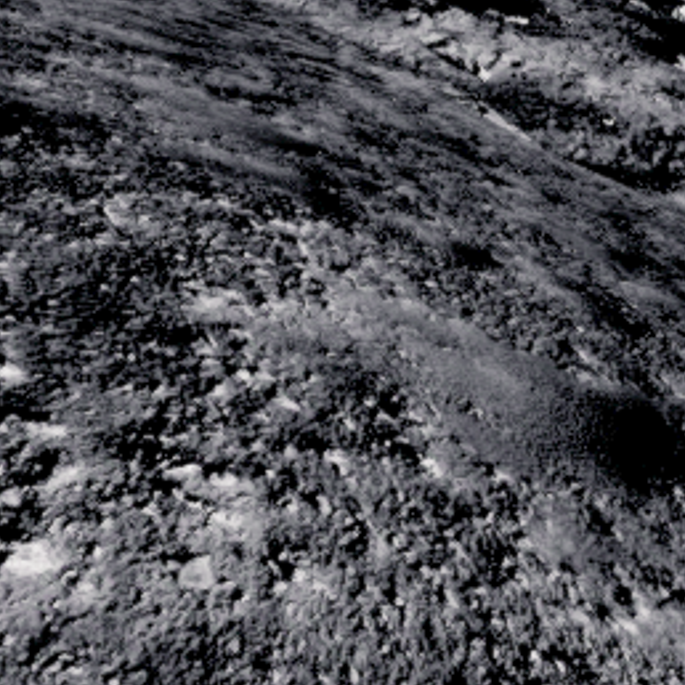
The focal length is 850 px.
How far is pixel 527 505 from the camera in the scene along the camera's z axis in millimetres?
2391

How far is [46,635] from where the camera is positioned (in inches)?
47.0

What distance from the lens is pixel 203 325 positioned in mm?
2464

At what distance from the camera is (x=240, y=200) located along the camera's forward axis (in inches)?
165

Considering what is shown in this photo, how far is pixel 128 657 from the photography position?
1.23 meters

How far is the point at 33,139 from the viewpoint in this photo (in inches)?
142

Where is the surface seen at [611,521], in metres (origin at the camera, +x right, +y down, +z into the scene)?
(0.79, 0.51, 2.59)

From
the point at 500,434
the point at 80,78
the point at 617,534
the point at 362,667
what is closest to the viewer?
the point at 362,667

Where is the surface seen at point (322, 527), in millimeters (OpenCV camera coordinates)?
(-43, 366, 1785)

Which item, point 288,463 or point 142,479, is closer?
point 142,479

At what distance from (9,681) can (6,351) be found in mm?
865

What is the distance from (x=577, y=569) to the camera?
2.18 meters

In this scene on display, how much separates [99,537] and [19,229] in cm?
134

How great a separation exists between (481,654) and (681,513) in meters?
1.57

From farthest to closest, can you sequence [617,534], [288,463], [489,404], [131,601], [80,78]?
[80,78], [489,404], [617,534], [288,463], [131,601]

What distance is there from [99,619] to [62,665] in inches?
4.2

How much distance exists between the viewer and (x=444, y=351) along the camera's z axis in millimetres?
3415

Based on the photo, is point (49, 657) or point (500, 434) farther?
point (500, 434)

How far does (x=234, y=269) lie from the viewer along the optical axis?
310 cm

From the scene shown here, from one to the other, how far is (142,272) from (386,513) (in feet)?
3.76

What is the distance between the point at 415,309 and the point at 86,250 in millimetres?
1687

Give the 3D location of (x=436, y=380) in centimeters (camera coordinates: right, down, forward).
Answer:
(33, 12, 302)

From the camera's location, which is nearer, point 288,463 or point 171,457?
point 171,457
